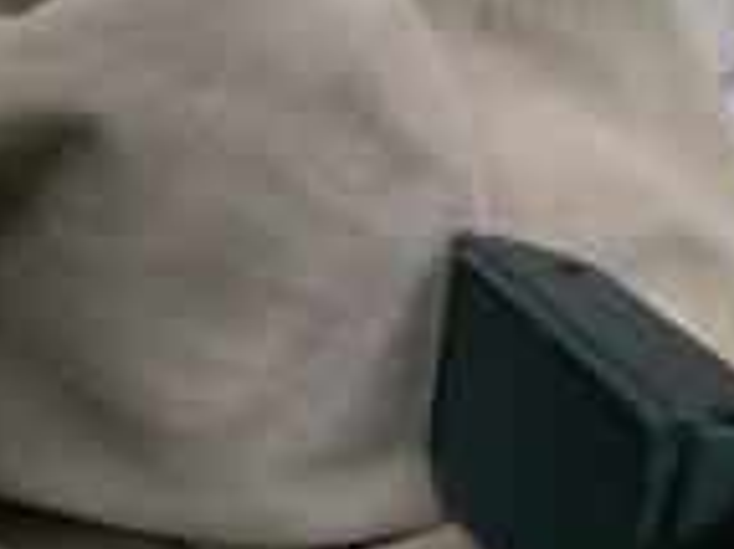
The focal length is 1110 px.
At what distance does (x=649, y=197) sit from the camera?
0.371 feet

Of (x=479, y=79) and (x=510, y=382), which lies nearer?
(x=510, y=382)

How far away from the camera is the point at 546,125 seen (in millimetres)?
113

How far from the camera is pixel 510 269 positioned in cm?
9.7

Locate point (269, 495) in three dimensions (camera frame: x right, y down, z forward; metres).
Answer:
(-0.008, 0.018, 0.093)

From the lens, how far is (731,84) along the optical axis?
0.208 m

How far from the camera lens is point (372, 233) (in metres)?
0.097

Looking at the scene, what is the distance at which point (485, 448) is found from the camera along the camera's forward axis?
0.310ft

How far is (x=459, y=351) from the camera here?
0.099 meters

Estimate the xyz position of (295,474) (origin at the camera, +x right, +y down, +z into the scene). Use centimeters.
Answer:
(-0.6, 1.7, 9.4)

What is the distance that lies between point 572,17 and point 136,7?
51 mm

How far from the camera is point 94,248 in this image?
3.44 inches

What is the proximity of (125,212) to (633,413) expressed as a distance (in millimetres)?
39

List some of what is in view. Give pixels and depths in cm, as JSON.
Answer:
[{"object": "beige garment", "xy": [161, 187], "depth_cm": 8.7}]

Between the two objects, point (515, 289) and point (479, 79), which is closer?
point (515, 289)

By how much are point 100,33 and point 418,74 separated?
0.102 feet
